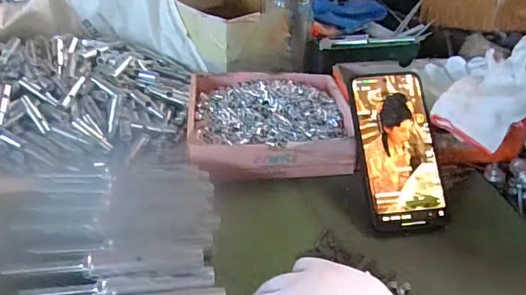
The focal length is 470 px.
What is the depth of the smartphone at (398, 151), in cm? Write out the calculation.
Edges: (379, 73), (413, 229)
Actual size across the view: about 15.6 cm
Size in pixels = sqrt((413 - 379)^2 + (229 - 73)^2) = 160 px
Depth = focal length * actual size / size in pixels = 470 * 15.6 / 160 = 45.8 cm
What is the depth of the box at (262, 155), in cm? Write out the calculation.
Edges: (186, 130), (353, 124)
Actual size across the view: about 18.5 cm
Size in pixels = sqrt((353 - 186)^2 + (130 - 124)^2) = 167 px
Depth = focal length * actual size / size in pixels = 470 * 18.5 / 167 = 52.1 cm
